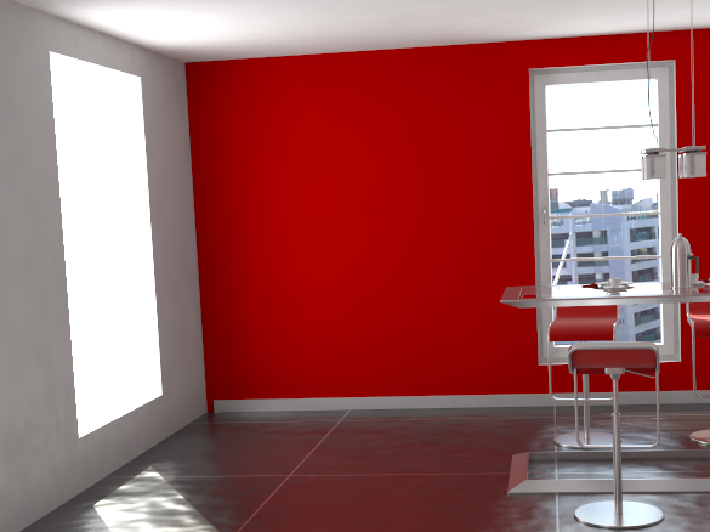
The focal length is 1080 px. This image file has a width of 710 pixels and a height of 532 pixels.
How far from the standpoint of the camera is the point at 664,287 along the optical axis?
5678 millimetres

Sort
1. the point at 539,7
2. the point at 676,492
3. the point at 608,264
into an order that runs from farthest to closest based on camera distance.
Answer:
the point at 608,264
the point at 539,7
the point at 676,492

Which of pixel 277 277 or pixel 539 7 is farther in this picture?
pixel 277 277

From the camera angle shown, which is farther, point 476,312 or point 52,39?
point 476,312

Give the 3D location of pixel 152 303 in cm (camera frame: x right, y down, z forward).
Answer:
(-135, 25, 723)

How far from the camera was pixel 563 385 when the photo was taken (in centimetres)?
767

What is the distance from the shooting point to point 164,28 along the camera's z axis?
6497 millimetres

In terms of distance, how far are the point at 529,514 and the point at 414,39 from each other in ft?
11.6

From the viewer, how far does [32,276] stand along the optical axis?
555cm

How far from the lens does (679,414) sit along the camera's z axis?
7153 mm

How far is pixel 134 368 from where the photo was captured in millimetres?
7284

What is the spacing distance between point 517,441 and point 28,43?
11.9 feet

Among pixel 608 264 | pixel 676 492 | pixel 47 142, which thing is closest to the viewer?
pixel 676 492

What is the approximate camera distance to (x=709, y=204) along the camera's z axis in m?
7.41

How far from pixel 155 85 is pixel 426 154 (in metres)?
1.94

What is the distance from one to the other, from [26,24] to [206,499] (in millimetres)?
2617

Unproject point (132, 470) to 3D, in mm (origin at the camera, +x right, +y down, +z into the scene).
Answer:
(-1320, 1218, 6422)

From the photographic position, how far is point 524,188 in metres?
7.63

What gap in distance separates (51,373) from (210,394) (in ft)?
8.30

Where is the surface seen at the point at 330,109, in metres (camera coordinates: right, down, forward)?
(-0.17, -1.12, 7.84)

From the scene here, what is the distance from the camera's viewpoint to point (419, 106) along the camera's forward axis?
7.73m

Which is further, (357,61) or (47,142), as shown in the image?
(357,61)

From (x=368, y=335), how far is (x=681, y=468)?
2.78m
